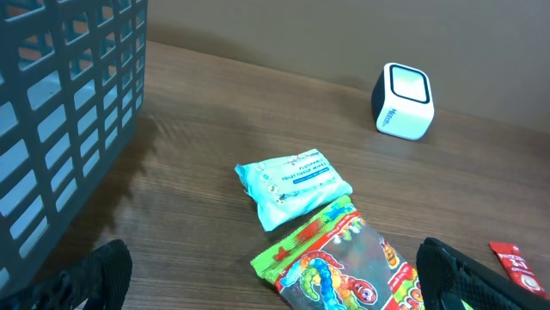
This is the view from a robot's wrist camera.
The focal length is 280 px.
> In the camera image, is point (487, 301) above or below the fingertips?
below
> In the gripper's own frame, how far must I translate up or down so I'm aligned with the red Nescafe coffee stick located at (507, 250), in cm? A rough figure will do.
down by 18 centimetres
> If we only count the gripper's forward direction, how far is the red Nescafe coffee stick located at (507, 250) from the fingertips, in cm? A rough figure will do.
18 centimetres
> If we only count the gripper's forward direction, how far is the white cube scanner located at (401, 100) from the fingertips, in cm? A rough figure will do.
38 centimetres
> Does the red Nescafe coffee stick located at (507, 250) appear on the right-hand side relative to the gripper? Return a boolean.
true
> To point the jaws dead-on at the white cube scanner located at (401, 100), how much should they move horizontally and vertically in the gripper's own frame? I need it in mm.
right by 209 millimetres, down by 48 millimetres
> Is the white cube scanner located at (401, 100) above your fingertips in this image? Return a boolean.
true
